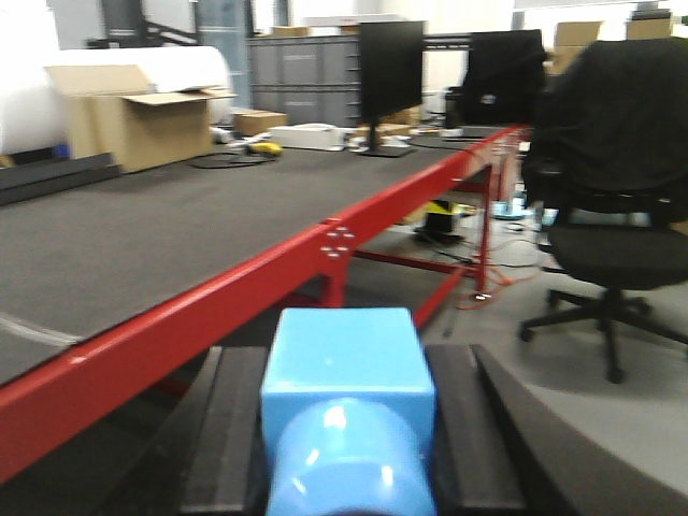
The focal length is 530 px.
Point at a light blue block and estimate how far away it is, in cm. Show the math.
Location: (346, 403)
Edge pixels: (261, 413), (434, 411)
Span in pixels = √((434 − 261)² + (413 − 411)²) = 173 px
True span ≈ 3.0 cm
Depth = focal length × true span / span in pixels = 530 × 3.0 / 173 = 9.2 cm
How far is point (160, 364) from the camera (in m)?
0.756
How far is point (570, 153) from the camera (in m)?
2.334
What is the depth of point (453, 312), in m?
2.910
